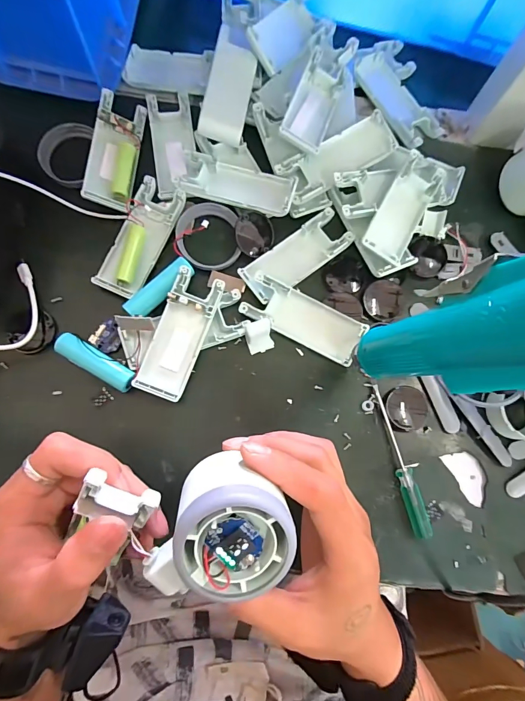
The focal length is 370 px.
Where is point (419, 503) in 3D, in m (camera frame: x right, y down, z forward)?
(0.123, 0.121, 0.281)

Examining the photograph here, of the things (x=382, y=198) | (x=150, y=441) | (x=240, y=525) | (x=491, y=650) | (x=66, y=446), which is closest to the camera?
(x=240, y=525)

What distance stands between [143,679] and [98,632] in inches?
8.07

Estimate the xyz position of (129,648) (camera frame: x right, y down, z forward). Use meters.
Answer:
(-0.154, 0.348, 0.407)

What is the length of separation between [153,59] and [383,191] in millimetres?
252

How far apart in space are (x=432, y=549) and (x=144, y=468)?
0.789ft

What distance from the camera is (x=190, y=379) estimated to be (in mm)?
309

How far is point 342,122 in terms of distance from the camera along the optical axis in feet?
1.146

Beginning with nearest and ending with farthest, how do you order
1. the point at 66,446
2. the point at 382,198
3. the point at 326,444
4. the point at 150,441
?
the point at 66,446 → the point at 326,444 → the point at 150,441 → the point at 382,198

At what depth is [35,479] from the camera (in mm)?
199

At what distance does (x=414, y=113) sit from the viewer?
37.0 centimetres

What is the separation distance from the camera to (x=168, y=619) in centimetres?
42.7

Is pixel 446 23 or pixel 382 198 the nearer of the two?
pixel 382 198

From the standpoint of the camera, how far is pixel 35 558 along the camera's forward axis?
0.645ft

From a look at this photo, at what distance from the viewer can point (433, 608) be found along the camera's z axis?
28.77 inches

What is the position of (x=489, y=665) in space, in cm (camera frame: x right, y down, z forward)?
(43.0, 59.8, 65.6)

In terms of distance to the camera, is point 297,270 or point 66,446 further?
point 297,270

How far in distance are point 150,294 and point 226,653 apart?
0.407 meters

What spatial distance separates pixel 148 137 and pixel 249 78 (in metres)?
0.106

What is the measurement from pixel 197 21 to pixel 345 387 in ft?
1.417

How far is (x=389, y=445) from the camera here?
30.2 centimetres

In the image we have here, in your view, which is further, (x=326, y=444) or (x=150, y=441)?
(x=150, y=441)

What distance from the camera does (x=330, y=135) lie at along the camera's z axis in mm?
343
